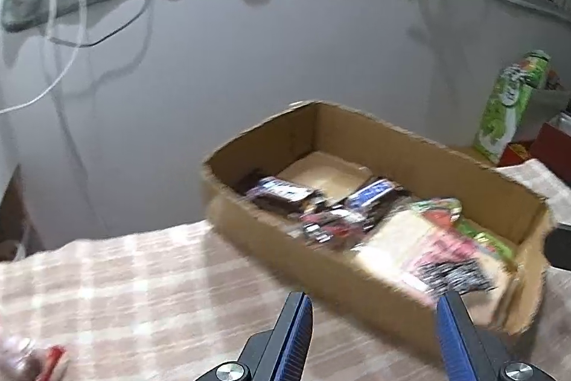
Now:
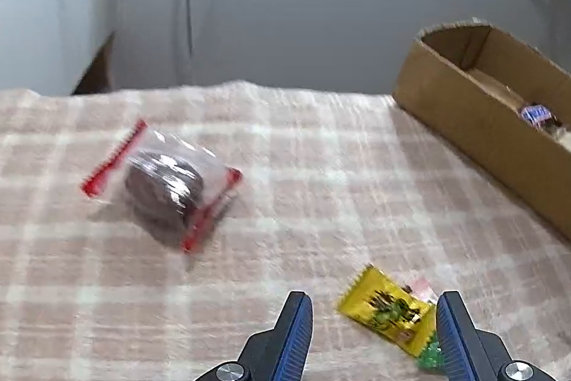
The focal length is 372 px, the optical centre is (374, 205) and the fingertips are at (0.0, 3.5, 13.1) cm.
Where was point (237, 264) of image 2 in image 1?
out of view
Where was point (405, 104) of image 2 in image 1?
[219, 228]
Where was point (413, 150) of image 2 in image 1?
[219, 283]
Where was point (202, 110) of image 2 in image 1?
[43, 281]
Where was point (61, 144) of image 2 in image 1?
out of view
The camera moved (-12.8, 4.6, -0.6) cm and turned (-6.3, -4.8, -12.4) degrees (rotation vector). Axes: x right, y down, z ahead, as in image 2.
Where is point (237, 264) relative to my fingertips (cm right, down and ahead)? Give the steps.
Match in image 1: out of view, so can't triangulate
Depth: about 17.4 cm
Right of the camera: about -6.8 cm
Down from the camera: about 2.9 cm
Offset = (right, down, depth) - fingertips = (-6.8, 2.9, 17.4) - (0.0, 3.5, 13.1) = (-6.8, -0.6, 4.3) cm
Between the fingers? no
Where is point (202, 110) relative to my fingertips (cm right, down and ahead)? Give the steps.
Match in image 1: (43, 281)
Lens distortion: too large to triangulate
Depth: about 23.0 cm
Right of the camera: about -11.8 cm
Down from the camera: about -6.5 cm
Offset = (right, down, depth) - fingertips = (-11.8, -6.5, 23.0) - (0.0, 3.5, 13.1) = (-11.8, -10.0, 9.9) cm
Between the fingers? no
